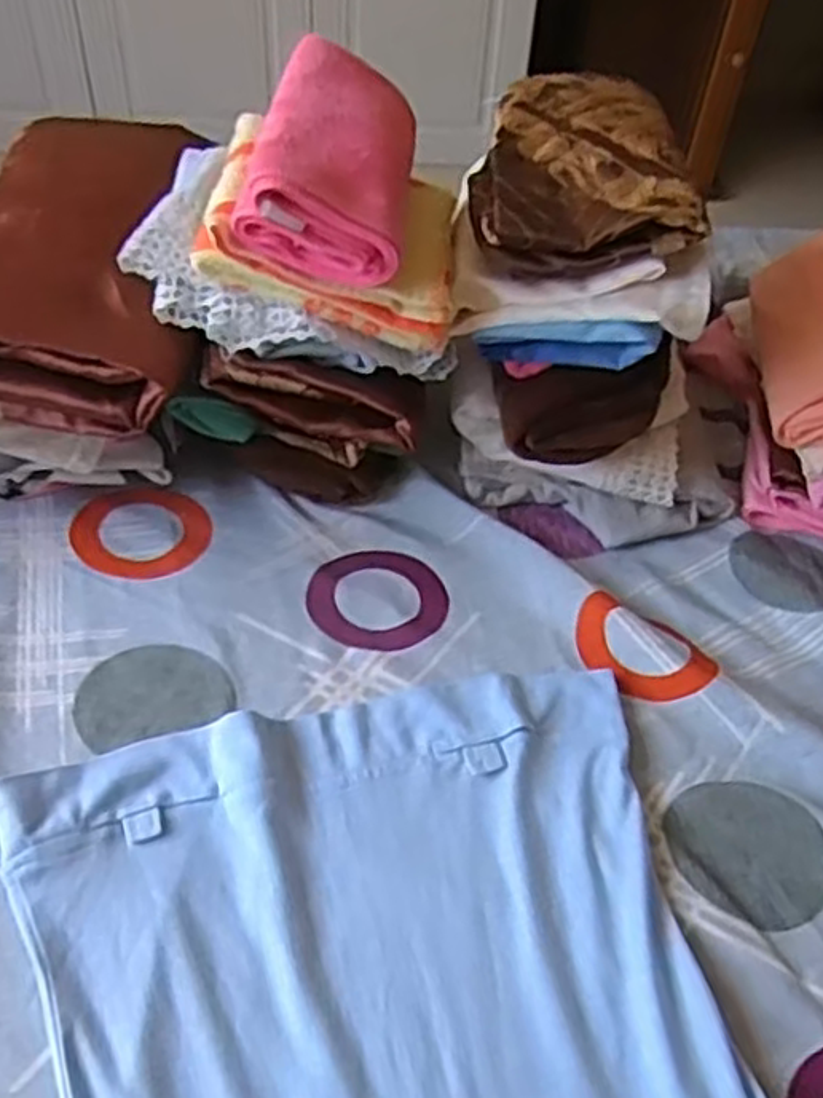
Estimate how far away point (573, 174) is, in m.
0.66
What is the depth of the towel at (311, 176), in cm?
62.0
